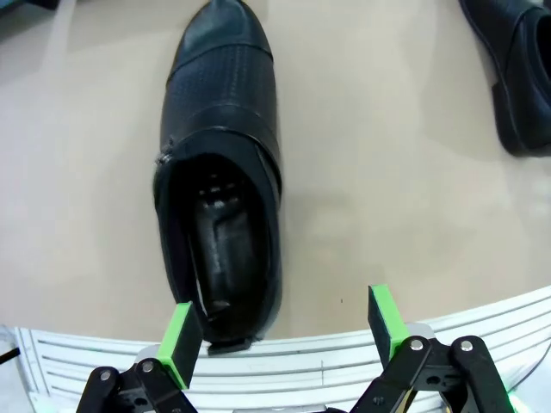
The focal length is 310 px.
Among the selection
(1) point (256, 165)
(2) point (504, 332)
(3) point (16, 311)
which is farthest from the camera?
(2) point (504, 332)

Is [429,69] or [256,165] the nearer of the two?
[256,165]

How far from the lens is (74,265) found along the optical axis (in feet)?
0.825

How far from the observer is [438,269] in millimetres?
258

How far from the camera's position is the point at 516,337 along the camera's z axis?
1.296 ft

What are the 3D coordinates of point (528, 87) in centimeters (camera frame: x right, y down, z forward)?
(22.0, -10.9, 19.5)

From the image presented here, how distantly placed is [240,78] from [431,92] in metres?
0.182

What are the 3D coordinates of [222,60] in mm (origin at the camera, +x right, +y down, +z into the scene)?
(-39, -108, 205)

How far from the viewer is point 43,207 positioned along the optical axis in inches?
9.87

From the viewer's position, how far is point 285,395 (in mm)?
392

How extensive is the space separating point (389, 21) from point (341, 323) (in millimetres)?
291

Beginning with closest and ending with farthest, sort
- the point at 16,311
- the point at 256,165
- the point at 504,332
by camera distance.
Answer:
the point at 256,165, the point at 16,311, the point at 504,332

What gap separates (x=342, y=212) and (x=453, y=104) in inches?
6.12

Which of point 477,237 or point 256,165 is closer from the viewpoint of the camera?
point 256,165

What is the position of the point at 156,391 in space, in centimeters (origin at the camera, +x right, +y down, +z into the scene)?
(-4.0, 6.0, 8.8)

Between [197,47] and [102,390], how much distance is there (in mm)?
233

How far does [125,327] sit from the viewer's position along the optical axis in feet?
0.828

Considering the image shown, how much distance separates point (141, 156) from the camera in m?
0.253

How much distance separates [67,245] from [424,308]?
33.9 centimetres

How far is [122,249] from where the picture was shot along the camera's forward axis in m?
0.252

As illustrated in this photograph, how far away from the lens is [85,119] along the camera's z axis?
25.1 cm

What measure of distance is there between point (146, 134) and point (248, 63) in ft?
0.366

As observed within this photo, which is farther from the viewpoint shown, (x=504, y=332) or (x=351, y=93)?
(x=504, y=332)
